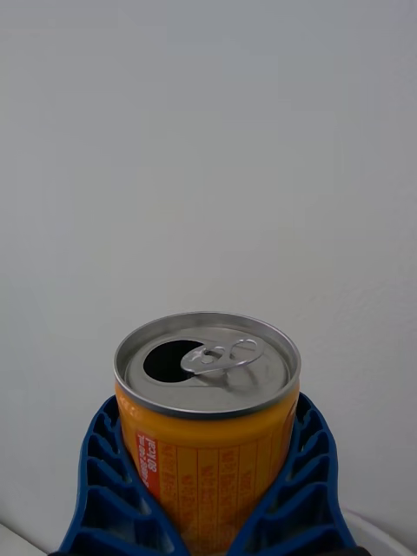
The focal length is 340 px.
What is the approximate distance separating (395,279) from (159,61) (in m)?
0.180

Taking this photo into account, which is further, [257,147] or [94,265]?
[94,265]

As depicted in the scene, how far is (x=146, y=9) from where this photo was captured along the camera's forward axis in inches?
7.78

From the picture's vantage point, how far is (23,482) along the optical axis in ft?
1.657

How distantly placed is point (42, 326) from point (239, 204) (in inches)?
10.02

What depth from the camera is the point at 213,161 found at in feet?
0.642

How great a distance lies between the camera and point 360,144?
0.515 ft

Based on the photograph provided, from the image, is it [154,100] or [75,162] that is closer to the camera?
[154,100]

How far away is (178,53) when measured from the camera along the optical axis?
19.2 centimetres

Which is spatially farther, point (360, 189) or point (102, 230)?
point (102, 230)

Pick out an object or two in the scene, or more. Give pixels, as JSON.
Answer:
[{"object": "can", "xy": [209, 417]}]

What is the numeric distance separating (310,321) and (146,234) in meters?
0.123

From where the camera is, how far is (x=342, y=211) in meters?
0.168

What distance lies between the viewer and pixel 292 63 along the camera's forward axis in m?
0.163

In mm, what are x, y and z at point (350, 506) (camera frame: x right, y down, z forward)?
(91, 145, 214)

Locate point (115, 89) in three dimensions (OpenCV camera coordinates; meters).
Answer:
(-0.060, -0.124, 0.222)

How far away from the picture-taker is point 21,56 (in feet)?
0.858

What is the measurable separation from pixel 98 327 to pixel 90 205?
0.343ft
